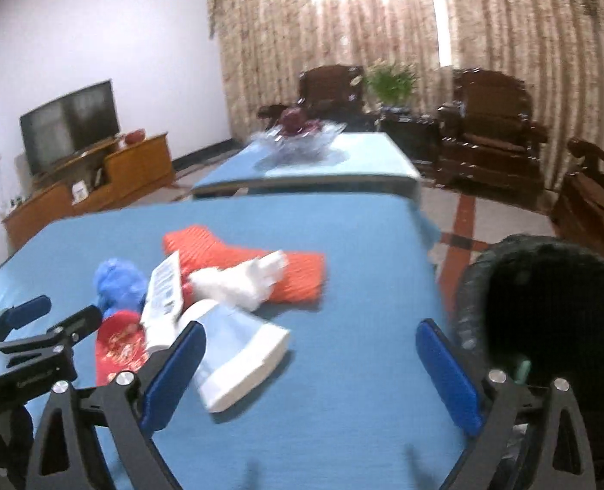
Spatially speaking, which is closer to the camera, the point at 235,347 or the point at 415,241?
the point at 235,347

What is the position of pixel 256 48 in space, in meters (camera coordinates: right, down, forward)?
(-0.637, -2.621, 2.795)

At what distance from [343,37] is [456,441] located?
3.107 m

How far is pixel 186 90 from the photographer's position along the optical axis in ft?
9.637

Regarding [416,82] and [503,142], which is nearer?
[503,142]

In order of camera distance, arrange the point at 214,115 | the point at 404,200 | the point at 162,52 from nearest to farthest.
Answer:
1. the point at 404,200
2. the point at 162,52
3. the point at 214,115

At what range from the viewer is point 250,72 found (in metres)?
3.040

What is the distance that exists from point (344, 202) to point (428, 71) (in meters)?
2.417

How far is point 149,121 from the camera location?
8.608 feet

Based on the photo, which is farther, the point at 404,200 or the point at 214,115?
the point at 214,115

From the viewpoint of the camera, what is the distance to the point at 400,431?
13.6cm

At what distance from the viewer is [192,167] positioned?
10.671 feet

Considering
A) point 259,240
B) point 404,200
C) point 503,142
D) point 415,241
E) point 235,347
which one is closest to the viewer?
point 235,347

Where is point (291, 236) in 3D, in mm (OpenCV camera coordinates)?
(-15, -12, 372)

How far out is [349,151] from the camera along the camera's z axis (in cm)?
76.8

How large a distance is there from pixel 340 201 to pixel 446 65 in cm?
243.8

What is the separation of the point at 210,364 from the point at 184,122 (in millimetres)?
3726

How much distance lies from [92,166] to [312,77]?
259.2 cm

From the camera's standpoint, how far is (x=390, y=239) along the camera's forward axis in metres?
0.335

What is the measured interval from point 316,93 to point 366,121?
0.777 meters

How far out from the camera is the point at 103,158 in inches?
86.57

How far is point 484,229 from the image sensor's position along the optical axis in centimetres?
120.6

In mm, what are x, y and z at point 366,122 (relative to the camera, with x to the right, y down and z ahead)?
(566, -1092, 2139)
